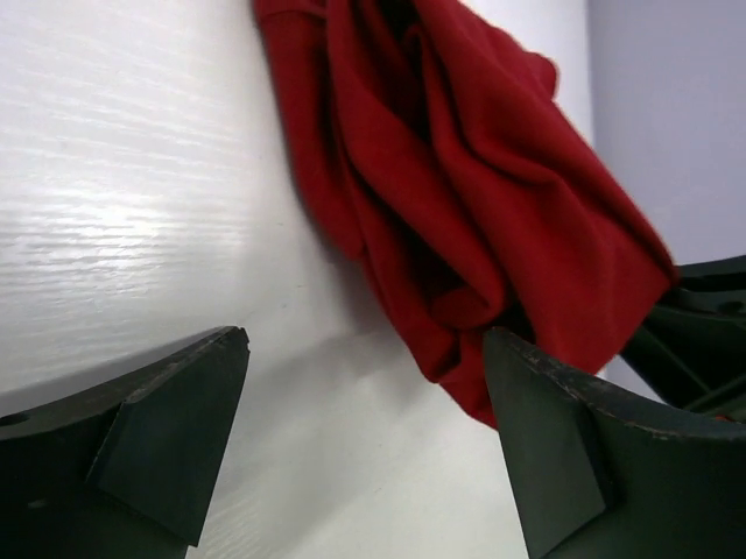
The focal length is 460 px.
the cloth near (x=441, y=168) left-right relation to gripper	right
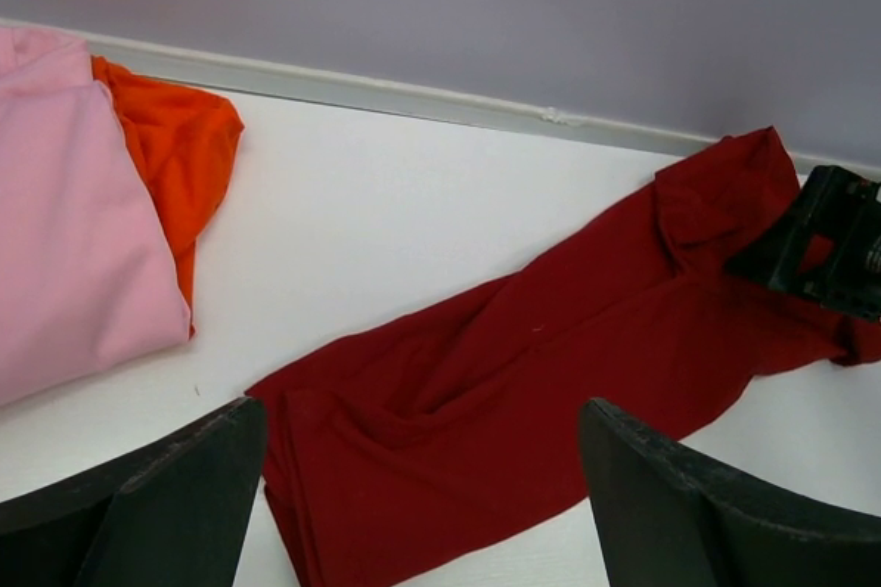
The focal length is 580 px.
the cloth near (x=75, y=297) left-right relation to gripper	left
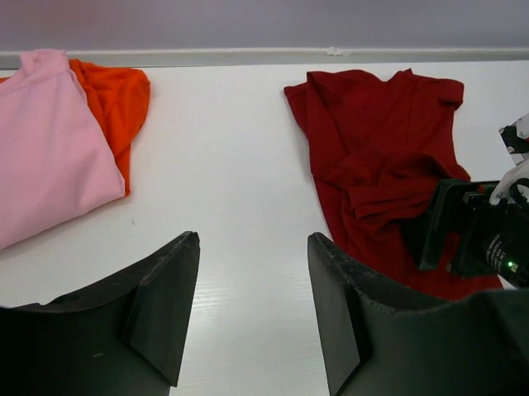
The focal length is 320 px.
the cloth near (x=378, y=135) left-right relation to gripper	right
